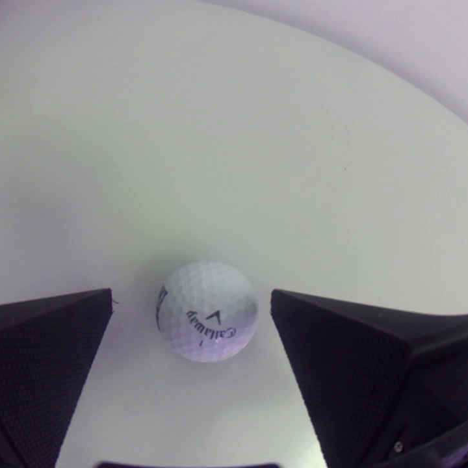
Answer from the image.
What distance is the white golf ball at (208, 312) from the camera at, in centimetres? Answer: The white golf ball at (208, 312) is at a depth of 9.8 cm.
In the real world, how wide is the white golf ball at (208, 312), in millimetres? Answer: The white golf ball at (208, 312) has a width of 38 mm.
